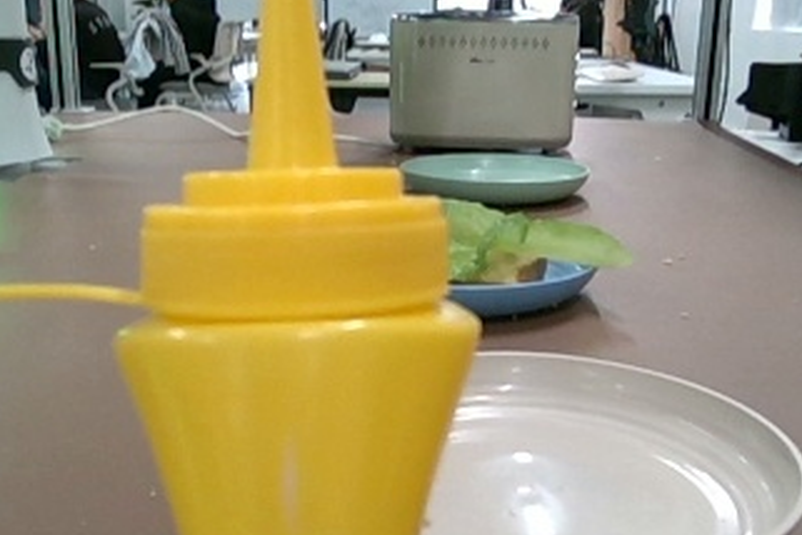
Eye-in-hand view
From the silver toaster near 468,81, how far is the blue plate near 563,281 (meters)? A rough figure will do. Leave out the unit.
0.73
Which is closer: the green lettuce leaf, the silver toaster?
green lettuce leaf
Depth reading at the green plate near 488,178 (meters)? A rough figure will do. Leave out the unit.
1.05
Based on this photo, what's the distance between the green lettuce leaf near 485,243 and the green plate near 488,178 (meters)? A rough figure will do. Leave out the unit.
0.43
